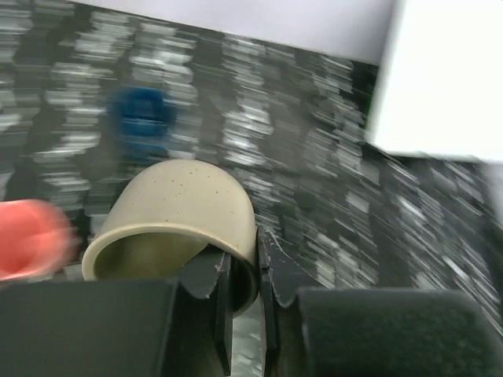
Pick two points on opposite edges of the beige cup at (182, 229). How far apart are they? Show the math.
Actual size ≈ 5.3 cm
Opposite edges: (110, 212), (254, 246)
Size in the image = √((254 − 110)² + (246 − 212)²) = 148 px
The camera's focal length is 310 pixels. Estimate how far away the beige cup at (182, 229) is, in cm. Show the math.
Distance from the camera = focal length × actual size / size in the image = 310 × 5.3 / 148 = 11.1 cm
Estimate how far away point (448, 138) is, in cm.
61.4
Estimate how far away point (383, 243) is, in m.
0.553
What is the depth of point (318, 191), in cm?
54.8
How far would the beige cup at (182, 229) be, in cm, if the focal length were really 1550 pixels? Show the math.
Distance from the camera = focal length × actual size / size in the image = 1550 × 5.3 / 148 = 55.5 cm
